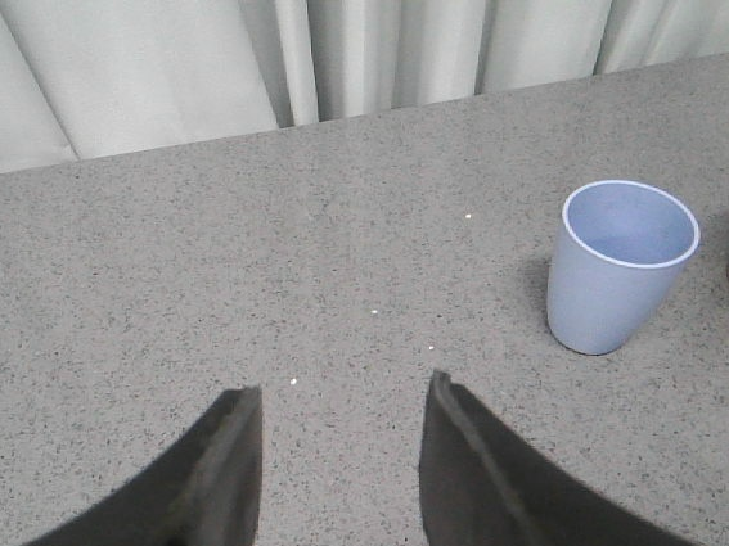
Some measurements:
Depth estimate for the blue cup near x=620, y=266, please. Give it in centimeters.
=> ~36.1 cm
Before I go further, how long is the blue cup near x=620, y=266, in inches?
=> ~4.6 in
